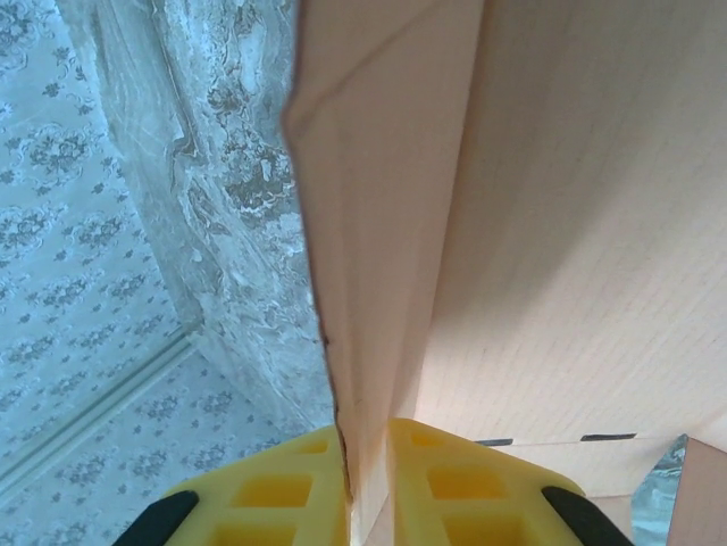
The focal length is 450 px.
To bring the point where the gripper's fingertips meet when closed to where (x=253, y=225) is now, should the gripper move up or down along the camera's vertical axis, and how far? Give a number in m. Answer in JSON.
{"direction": "up", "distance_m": 0.068}

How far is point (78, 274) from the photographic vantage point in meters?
0.514

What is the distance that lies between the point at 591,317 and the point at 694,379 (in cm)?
5.4

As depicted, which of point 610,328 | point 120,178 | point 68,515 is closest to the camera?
point 610,328

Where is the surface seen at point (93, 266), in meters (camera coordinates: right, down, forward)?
(-0.324, -0.008, 0.525)

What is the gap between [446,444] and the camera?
0.078 meters

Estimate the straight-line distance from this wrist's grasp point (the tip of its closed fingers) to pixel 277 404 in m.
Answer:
0.521

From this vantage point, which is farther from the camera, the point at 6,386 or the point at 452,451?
the point at 6,386

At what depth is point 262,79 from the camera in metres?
0.206

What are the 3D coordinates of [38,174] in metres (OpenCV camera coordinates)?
(-0.300, -0.091, 0.403)

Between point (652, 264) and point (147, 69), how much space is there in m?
0.292

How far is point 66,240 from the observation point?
1.545ft

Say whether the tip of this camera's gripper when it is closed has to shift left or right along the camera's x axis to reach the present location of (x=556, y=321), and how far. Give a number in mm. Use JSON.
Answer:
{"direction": "right", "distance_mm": 49}

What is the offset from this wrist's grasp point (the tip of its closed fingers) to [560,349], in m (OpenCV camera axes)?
(0.054, -0.014, 0.031)

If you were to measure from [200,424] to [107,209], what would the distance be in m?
0.382

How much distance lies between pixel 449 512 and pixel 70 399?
2.484 ft

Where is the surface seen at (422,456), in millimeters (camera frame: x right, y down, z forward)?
(9, 30, 73)

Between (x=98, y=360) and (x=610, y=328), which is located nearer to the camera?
(x=610, y=328)

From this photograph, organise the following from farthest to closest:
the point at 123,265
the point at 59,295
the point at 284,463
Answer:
the point at 123,265, the point at 59,295, the point at 284,463

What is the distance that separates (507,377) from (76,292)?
21.89 inches

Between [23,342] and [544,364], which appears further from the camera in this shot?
[23,342]

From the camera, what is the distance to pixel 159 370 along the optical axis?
73.6 centimetres

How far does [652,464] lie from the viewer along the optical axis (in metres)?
0.179

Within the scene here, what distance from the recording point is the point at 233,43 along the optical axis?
20.5 cm

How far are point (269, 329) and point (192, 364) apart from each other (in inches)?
16.07

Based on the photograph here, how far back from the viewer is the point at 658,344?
128mm

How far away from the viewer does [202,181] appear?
318mm
